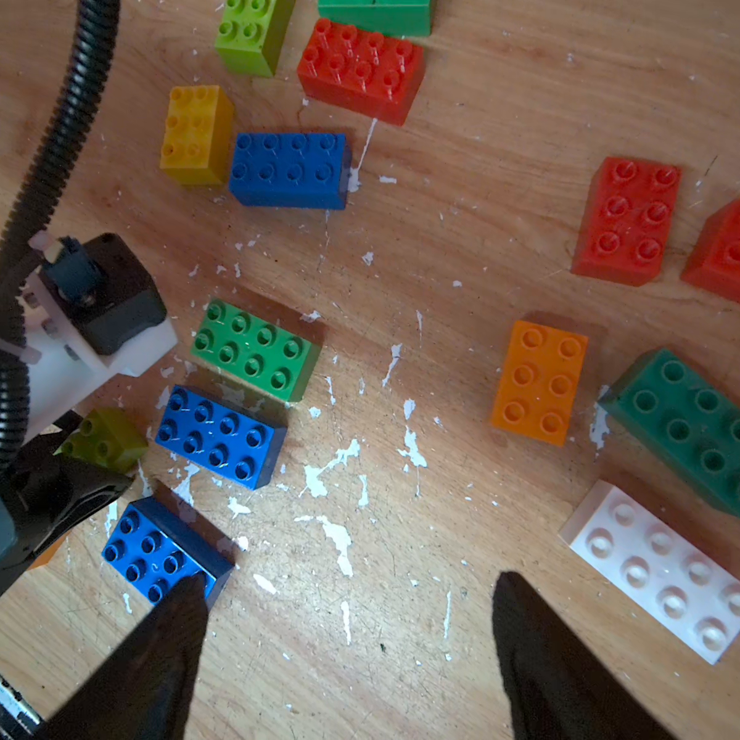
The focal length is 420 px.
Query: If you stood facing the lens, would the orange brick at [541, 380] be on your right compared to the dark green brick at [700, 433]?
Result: yes
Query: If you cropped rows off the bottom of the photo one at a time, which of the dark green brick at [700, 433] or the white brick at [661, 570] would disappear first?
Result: the white brick
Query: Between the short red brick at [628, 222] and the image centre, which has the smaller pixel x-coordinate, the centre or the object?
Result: the centre
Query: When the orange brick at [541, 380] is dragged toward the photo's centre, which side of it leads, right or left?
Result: left
